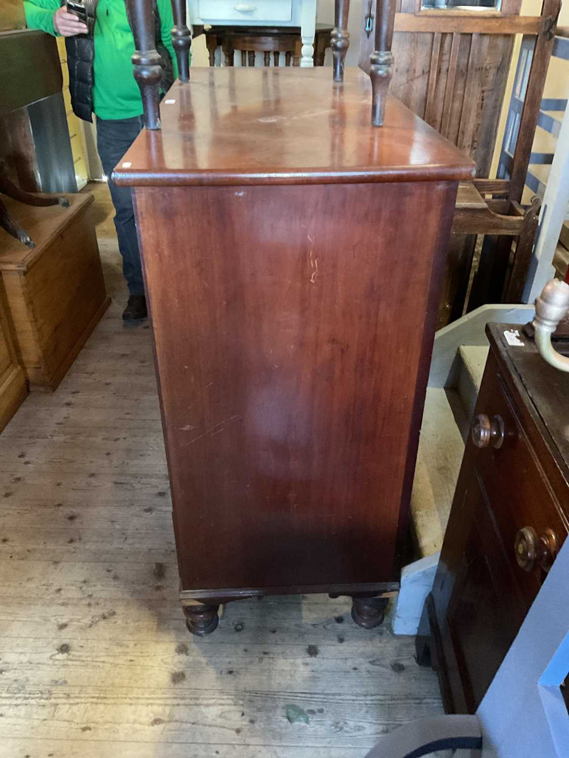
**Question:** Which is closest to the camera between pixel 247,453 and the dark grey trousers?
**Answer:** pixel 247,453

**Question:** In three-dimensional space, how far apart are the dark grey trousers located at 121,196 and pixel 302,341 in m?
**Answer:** 1.94

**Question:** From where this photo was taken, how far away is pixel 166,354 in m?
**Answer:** 2.00

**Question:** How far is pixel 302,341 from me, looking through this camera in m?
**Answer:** 2.01

